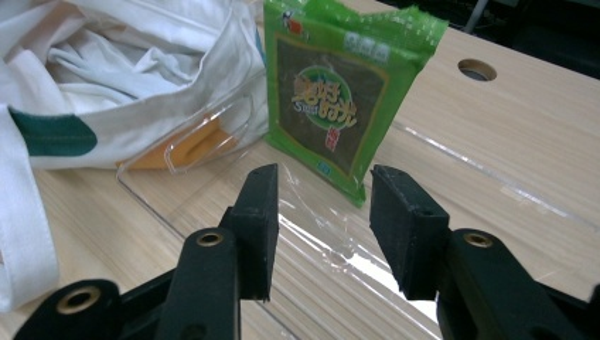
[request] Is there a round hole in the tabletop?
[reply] Yes, there is a round hole in the tabletop near the upper right.
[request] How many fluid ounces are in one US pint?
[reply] 16 US fluid ounces.
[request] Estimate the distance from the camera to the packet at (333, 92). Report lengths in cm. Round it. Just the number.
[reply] 21
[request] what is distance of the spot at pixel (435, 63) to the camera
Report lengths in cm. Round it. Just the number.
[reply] 40
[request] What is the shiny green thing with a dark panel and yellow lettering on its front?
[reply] It is a sealed packet, which looks like a snack packet.
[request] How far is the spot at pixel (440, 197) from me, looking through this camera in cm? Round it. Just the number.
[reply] 28
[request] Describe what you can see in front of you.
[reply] A green snack packet stands on a light wood-grain table, just beyond my two black gripper fingers. To the left is a crumpled white cloth item that looks like a bag, with a green patch on it. Some clear plastic lies on the table too, and the background at the top right is dark.
